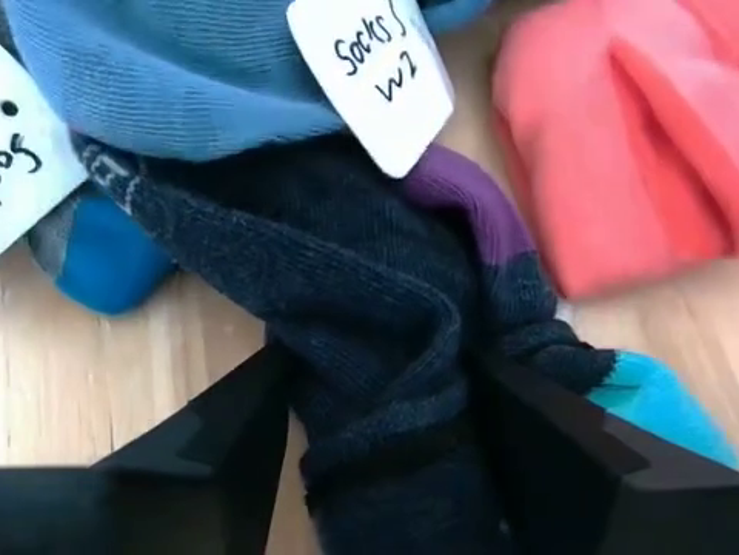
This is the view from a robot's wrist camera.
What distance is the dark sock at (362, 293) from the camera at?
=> 9.0 centimeters
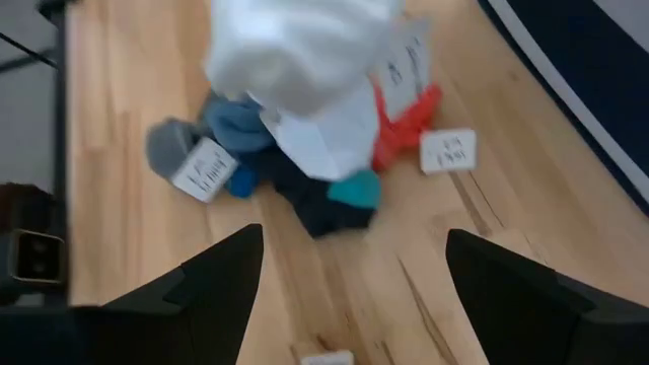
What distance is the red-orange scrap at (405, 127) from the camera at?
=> 28.5 centimeters
